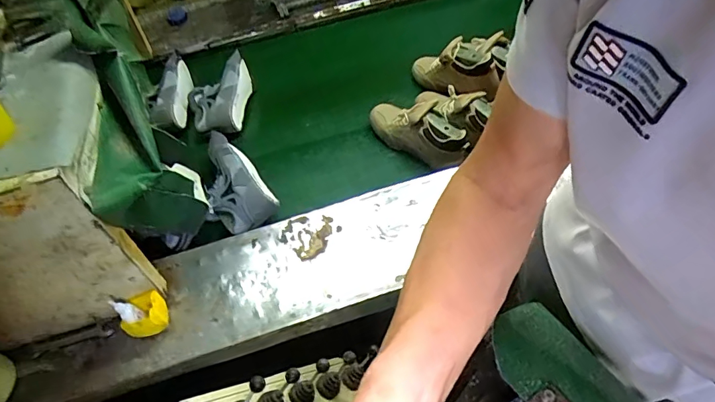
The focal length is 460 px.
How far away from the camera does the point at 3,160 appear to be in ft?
1.988

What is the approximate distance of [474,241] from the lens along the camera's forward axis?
0.391 m

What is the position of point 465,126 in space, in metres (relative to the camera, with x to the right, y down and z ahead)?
(0.242, -0.168, 1.036)

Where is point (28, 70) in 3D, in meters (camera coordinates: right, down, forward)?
(-0.521, -0.207, 0.727)

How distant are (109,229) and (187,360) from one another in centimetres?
25.9

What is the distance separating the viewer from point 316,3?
142.9 centimetres

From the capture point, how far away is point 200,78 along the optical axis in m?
1.379

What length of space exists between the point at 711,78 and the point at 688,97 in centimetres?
1.4

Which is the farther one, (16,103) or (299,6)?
(299,6)

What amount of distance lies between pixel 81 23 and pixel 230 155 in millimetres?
361

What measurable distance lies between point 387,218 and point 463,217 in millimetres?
534

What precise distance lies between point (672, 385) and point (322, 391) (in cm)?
49.2

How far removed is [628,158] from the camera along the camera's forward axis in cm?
27.5

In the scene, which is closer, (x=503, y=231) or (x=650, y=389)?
(x=503, y=231)

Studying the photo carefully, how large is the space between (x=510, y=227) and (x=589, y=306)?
184 mm

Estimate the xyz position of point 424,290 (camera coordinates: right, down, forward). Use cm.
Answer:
(5.4, 7.3, 37.7)

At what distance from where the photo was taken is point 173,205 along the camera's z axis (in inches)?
35.25

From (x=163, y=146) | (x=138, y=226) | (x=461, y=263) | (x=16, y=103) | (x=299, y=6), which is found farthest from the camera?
(x=299, y=6)

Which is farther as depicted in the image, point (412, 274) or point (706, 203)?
point (412, 274)

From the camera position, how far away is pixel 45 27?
81.3 centimetres

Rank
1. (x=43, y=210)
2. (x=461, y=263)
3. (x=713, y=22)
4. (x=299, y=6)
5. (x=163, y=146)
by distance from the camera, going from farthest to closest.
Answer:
(x=299, y=6) > (x=163, y=146) > (x=43, y=210) > (x=461, y=263) > (x=713, y=22)

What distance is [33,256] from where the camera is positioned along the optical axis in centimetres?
67.2

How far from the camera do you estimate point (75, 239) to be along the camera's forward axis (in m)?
0.674
